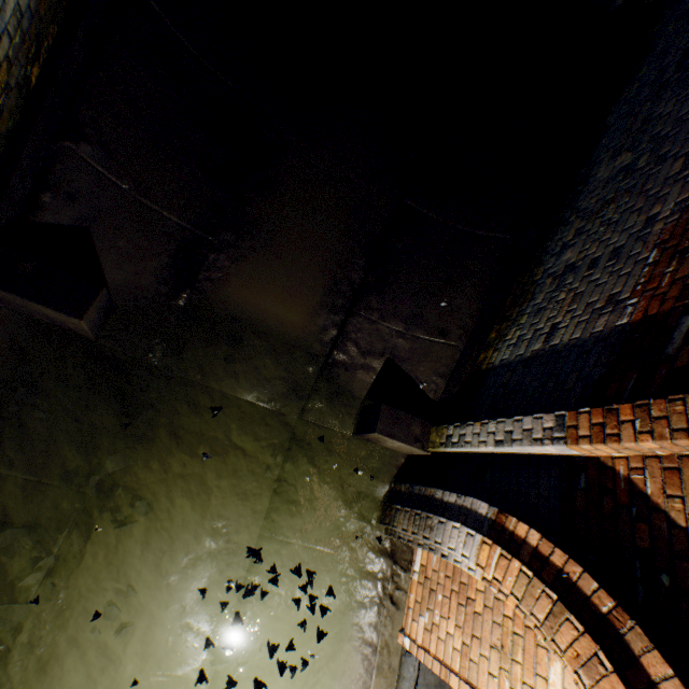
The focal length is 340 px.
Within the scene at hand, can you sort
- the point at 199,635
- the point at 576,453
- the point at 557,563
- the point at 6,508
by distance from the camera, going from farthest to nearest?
the point at 199,635, the point at 6,508, the point at 576,453, the point at 557,563

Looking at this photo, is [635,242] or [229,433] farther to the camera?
[229,433]

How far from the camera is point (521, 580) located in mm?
2211

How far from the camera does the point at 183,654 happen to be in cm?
312

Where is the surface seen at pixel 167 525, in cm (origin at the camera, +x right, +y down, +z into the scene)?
(-171, 175, 333)

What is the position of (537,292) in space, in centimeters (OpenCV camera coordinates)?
(201, -54, 358)

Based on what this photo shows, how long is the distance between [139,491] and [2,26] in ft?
11.8

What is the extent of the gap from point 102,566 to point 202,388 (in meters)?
1.76

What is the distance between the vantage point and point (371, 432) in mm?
3639

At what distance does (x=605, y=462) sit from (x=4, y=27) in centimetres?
480

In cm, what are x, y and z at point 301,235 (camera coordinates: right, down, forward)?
(-48, -122, 386)

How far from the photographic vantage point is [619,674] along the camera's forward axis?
5.42 ft

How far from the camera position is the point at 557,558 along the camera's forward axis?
213 cm

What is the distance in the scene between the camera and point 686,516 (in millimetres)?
1860

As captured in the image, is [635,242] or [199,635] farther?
[199,635]

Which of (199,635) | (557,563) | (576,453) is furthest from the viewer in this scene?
(199,635)

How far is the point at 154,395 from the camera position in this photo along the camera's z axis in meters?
3.58

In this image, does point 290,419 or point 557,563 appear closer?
point 557,563

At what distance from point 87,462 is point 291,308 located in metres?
2.40

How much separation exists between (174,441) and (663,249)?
181 inches

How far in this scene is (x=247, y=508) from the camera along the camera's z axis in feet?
12.0

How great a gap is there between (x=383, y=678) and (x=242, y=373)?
3.35 meters

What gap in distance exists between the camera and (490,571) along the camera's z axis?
242cm
